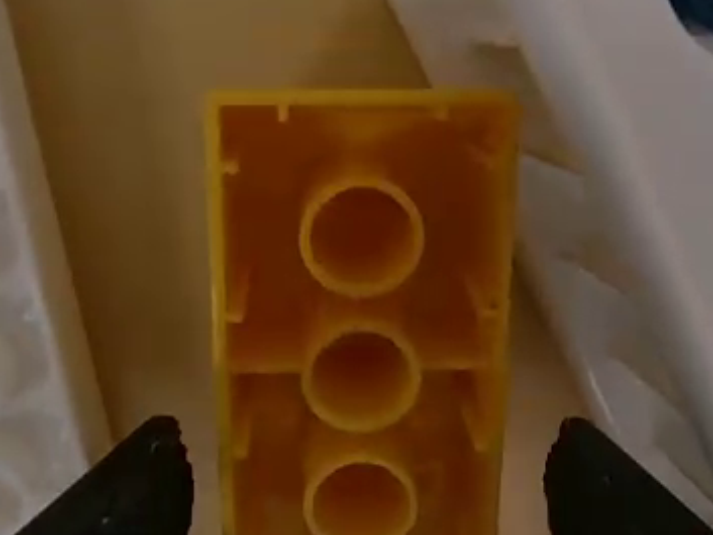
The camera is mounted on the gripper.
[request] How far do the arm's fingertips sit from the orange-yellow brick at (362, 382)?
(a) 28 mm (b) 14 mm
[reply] b
